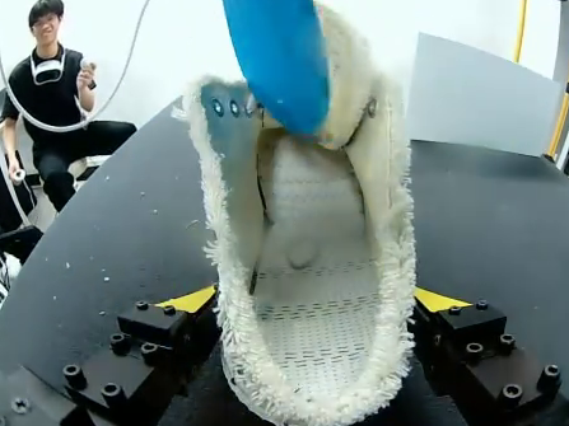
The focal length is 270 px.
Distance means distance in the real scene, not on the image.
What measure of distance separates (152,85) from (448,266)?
1748mm

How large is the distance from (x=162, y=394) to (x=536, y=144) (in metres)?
0.53

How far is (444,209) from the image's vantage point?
19.2 cm

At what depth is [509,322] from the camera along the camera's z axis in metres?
0.10

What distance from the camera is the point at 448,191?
0.697ft

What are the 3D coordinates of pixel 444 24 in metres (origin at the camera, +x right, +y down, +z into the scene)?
(0.937, -1.136, 1.103)

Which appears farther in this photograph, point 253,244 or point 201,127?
point 253,244

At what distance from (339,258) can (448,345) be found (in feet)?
0.28

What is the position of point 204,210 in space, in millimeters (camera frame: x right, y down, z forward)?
(-60, -1, 194)

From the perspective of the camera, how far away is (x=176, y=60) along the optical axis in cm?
129.9

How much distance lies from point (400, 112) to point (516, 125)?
35.4 cm

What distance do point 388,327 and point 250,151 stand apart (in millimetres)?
119

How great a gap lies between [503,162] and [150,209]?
1.352 ft

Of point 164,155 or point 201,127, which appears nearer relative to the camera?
point 201,127

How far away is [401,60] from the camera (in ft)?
0.95

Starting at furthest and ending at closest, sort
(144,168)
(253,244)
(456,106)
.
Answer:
(456,106) → (144,168) → (253,244)

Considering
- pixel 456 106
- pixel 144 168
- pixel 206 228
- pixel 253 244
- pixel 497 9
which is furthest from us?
pixel 497 9

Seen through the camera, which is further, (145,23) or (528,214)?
(145,23)

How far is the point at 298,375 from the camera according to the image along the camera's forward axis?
9.2 centimetres

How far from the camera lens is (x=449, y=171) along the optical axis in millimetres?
244

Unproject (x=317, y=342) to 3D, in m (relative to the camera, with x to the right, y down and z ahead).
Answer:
(0.013, 0.056, 0.105)

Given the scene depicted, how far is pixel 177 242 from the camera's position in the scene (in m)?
0.17

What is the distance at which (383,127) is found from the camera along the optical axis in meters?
0.10
